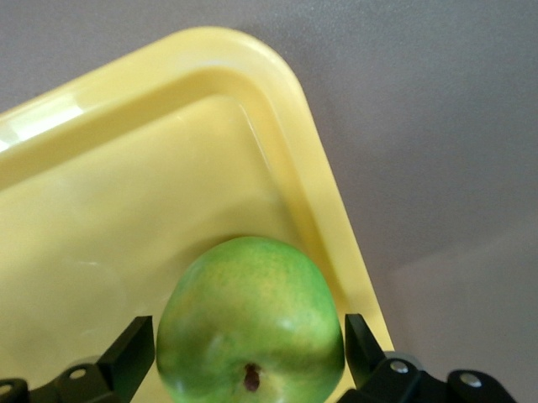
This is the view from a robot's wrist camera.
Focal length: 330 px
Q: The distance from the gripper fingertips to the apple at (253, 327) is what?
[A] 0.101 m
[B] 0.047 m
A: [B]
